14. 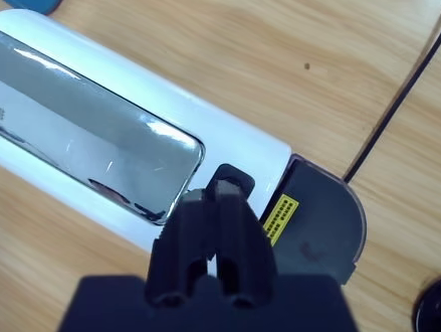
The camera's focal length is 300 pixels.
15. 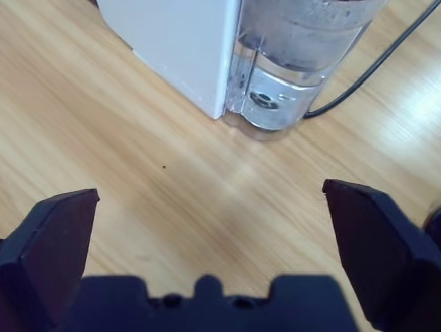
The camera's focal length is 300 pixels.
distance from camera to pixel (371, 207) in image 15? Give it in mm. 91
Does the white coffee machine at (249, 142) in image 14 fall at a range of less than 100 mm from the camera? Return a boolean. false
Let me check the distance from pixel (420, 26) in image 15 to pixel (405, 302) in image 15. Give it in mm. 433
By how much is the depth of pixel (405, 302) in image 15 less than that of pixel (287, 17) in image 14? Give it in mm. 308
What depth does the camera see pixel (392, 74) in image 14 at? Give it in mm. 369
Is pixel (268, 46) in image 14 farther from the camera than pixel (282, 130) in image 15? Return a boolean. true
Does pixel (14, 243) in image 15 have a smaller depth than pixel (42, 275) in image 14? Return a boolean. true
